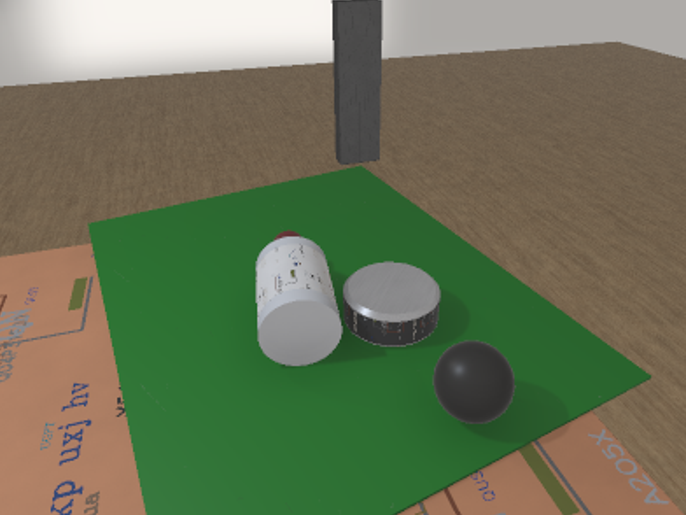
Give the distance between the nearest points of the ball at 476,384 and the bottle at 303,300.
3 in
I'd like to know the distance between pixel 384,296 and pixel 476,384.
5 in
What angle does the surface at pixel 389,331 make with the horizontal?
90 deg
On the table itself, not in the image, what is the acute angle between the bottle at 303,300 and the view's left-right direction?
81 deg
